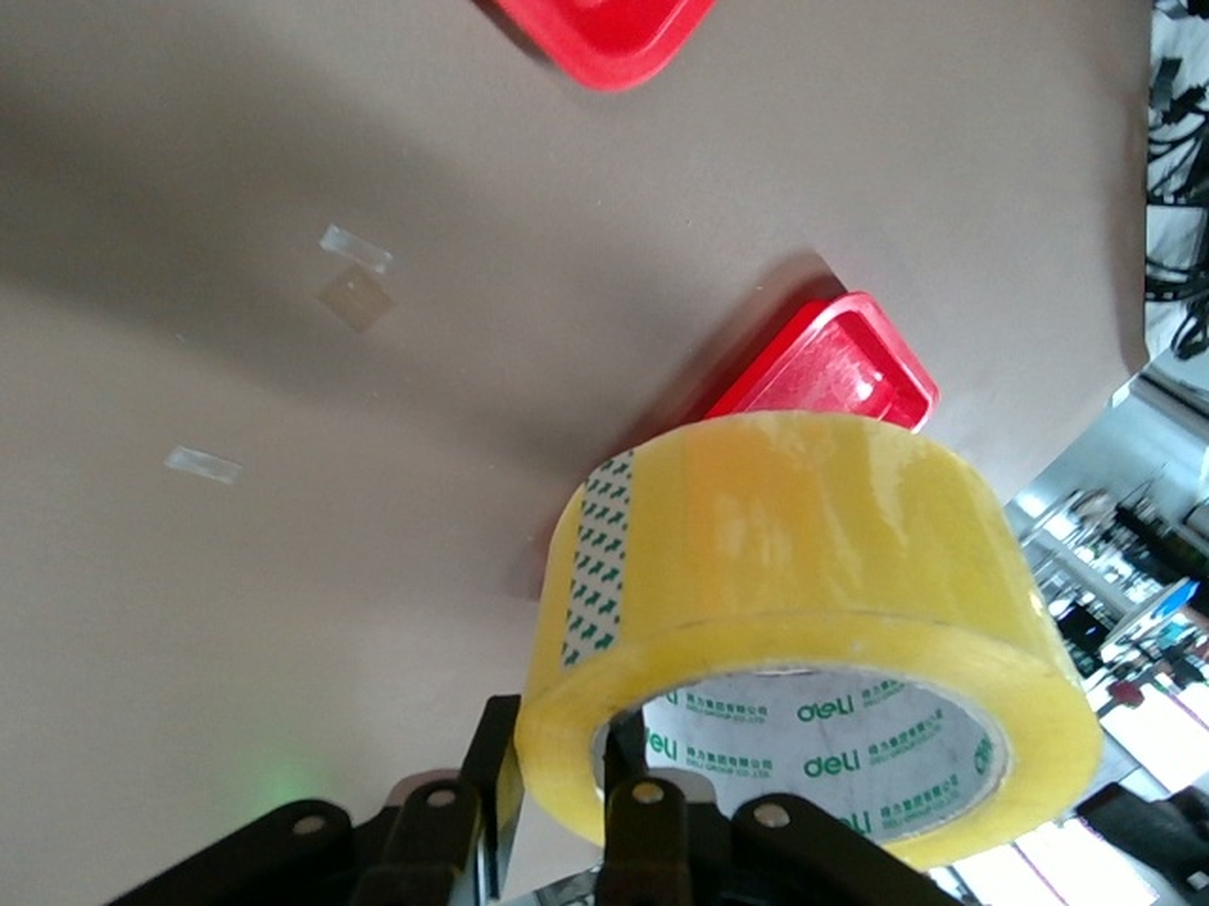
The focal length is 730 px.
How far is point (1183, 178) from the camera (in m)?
0.671
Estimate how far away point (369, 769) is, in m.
0.645
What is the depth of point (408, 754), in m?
0.663
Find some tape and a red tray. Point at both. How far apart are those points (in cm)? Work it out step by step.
Tape: pixel (807, 595), depth ≈ 10.7 cm
Red tray: pixel (611, 46), depth ≈ 30.1 cm
Gap across the image ≈ 19.4 cm
Depth gap = 30.1 - 10.7 = 19.4 cm
Distance = √(gap across the image² + depth gap²) = √(19.4² + 19.4²) = 27.4 cm
